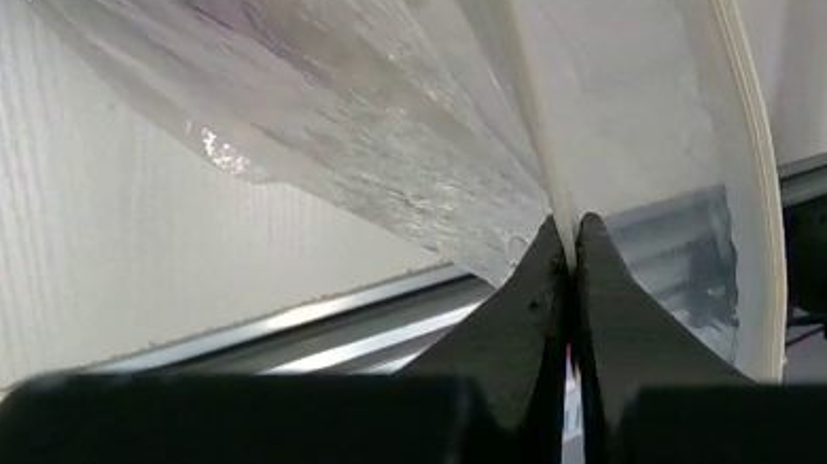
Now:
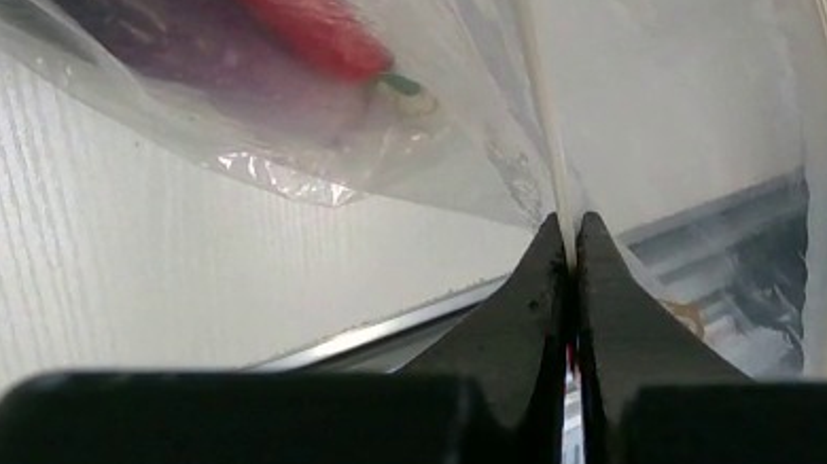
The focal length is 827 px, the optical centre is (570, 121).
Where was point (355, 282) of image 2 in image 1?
[317, 256]
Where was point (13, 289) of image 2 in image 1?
out of view
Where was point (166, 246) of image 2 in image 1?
[134, 209]
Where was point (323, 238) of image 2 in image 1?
[288, 210]
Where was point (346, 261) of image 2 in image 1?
[309, 235]
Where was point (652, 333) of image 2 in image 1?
on the gripper
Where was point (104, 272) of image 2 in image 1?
[72, 230]
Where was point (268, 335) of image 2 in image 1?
[229, 302]
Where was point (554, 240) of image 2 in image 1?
on the gripper
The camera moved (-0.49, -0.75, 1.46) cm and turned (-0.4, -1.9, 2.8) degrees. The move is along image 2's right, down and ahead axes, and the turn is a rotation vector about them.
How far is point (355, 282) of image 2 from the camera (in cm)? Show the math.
Same point in image 1: (317, 256)
Lens distortion: small
Without the rotation = (317, 256) rotated by (0.4, 1.9, -2.8) degrees = (354, 260)
Shift in y = 260 - 282 = -22 px
Pixels from centre = 260 - 121 = 139 px
Depth = (focal length * move down - pixels from centre * move ahead) / shift = (827 * (-0.75) - 139 * 1.46) / (-22) = (-620.25 - 202.94) / (-22) = -823.19 / (-22) = 37.4 cm
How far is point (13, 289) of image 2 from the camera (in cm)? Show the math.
Same point in image 1: out of view, so can't triangulate
Estimated depth ~ 28.0 cm
